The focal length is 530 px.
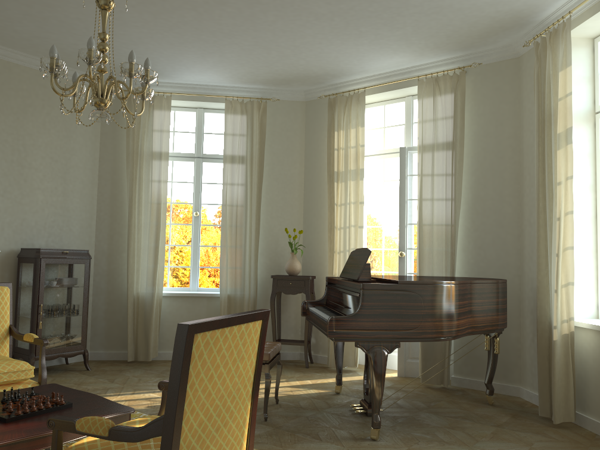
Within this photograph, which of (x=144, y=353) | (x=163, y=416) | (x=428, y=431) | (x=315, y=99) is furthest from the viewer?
(x=315, y=99)

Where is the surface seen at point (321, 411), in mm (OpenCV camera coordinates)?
(188, 1633, 4631)

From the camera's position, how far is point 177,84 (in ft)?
22.8

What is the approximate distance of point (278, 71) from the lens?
643 cm

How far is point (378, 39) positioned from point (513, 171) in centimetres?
196

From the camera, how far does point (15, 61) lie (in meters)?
6.02

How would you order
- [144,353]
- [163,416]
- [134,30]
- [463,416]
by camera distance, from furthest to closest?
[144,353] > [134,30] > [463,416] > [163,416]

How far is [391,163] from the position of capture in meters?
6.73

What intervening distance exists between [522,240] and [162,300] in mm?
4363

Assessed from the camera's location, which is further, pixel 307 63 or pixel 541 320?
pixel 307 63

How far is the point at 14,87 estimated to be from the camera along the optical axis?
6.02 meters

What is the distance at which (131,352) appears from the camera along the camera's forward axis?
6.53 meters

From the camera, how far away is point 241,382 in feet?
7.50

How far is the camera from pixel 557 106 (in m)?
4.55

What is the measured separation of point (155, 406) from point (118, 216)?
2969 mm

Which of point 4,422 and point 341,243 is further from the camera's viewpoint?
point 341,243

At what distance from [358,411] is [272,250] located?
9.71 ft

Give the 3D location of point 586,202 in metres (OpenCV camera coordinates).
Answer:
(2.56, -0.20, 4.73)

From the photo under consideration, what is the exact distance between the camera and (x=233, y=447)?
7.47 ft

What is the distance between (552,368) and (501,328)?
501 millimetres

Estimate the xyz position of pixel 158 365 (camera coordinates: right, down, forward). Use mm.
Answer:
(-1734, 1712, 6458)

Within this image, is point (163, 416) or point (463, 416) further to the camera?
point (463, 416)

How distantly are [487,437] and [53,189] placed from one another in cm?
538
